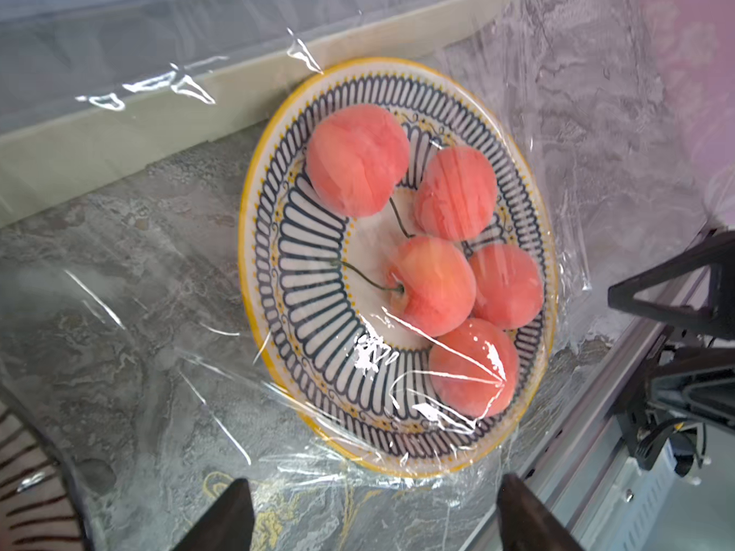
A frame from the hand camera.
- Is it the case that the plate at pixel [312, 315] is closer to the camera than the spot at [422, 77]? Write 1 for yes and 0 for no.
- 1
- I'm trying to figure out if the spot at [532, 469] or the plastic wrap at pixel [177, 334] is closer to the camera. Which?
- The plastic wrap at pixel [177, 334] is the nearer one.
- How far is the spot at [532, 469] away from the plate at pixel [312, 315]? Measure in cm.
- I'd say 21 centimeters.
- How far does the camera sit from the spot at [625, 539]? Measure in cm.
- The spot at [625, 539] sits about 31 centimeters away.
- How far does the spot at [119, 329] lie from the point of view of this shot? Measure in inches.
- About 6 inches.
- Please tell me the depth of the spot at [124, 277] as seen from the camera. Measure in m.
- Roughly 0.16 meters.
